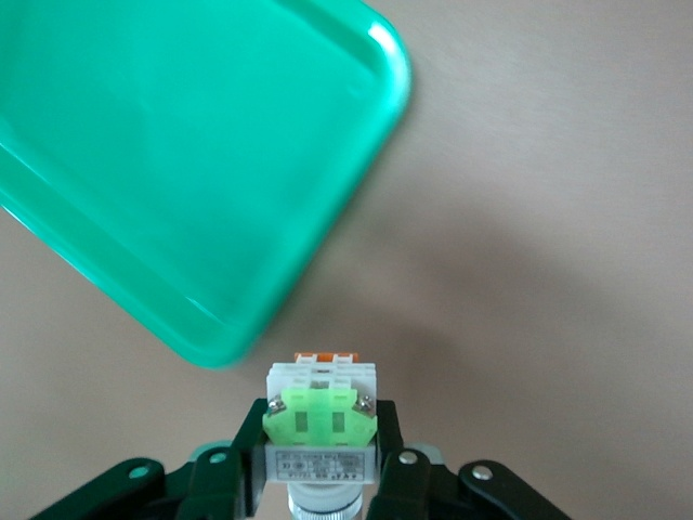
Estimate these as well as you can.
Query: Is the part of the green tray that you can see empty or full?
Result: The part of the green tray in view is empty.
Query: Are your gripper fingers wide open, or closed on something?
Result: Closed on a small part
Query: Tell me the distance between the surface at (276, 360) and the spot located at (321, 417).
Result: 0.191 m.
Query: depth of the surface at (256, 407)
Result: 0.150 m.
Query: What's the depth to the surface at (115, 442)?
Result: 0.406 m.
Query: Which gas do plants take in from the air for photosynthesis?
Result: Carbon dioxide
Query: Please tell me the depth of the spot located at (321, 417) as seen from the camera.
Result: 0.141 m.
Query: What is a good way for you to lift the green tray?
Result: By its rim, keeping it level
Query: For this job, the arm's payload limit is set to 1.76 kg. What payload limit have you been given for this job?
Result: 1.76 kg
